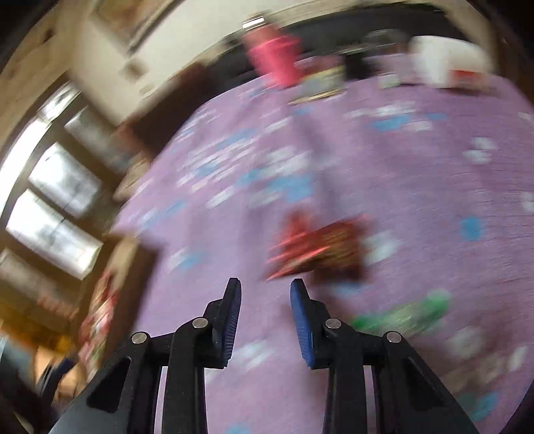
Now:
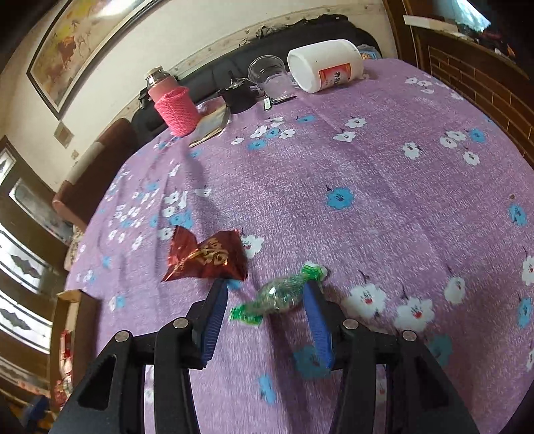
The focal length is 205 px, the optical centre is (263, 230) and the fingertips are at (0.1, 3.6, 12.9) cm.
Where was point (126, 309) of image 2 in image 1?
[193, 273]
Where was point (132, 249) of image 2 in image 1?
[210, 204]
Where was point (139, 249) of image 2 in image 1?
[221, 207]
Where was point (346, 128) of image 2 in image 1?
[477, 147]
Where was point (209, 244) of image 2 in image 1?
[334, 231]
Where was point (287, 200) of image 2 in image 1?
[419, 208]
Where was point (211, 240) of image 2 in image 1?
[335, 226]
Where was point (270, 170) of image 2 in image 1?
[401, 164]
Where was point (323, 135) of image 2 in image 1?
[455, 146]
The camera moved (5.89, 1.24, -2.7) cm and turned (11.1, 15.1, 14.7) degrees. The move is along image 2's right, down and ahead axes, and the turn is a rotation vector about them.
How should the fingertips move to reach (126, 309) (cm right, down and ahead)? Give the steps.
Match in image 1: (193, 273)
Lens distortion: too large to triangulate
Depth ≈ 19.4 cm
Right of the camera ≈ -16.6 cm
Down from the camera ≈ 9.6 cm
Offset = (right, down, depth) − fingertips = (-16.6, 9.6, 19.4) − (0.1, 3.6, 12.9) = (-16.7, 6.0, 6.5) cm
Is that point where the fingertips would close? no
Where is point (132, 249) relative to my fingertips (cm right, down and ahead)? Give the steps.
Match in image 1: (210, 204)
Lens distortion: too large to triangulate
Depth ≈ 24.9 cm
Right of the camera ≈ -18.8 cm
Down from the camera ≈ 2.8 cm
Offset = (right, down, depth) − fingertips = (-18.8, 2.8, 24.9) − (0.1, 3.6, 12.9) = (-18.9, -0.8, 12.0) cm
Is that point where the fingertips would close? no
